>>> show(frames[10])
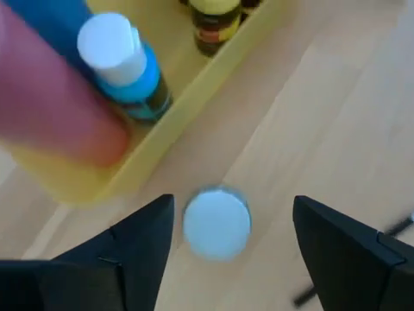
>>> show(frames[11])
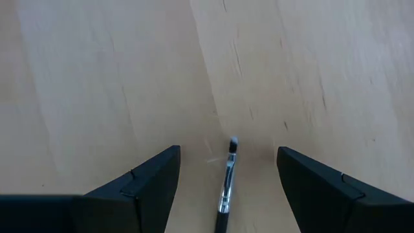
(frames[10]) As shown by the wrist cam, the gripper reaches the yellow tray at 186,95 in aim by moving up.
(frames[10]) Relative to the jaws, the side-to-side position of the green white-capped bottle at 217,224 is 0.6 cm to the left.
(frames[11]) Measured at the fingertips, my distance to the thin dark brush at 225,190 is 2.0 cm.
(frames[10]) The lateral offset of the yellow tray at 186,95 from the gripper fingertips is 2.2 cm to the left.
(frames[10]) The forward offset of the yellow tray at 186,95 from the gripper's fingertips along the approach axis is 6.2 cm.
